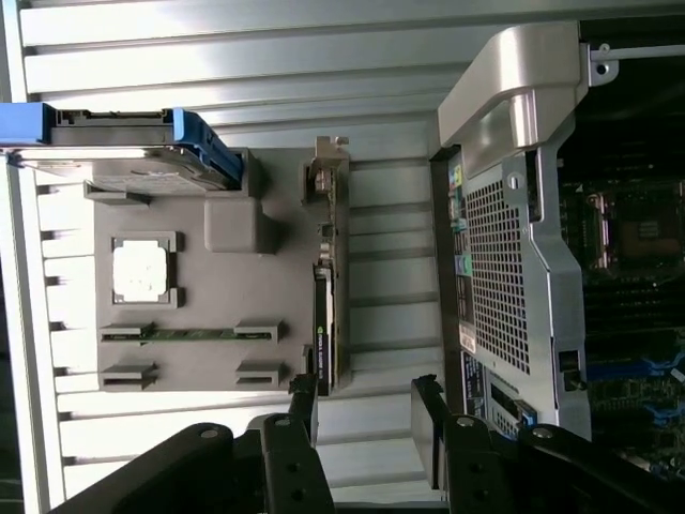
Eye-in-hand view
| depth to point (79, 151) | 21.3 centimeters. |
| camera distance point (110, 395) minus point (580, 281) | 16.9 centimeters. |
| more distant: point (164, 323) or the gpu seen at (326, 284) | Point (164, 323). |
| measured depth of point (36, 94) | 36.5 centimeters. |
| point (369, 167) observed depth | 36.7 centimeters. |
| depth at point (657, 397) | 35.6 centimeters. |
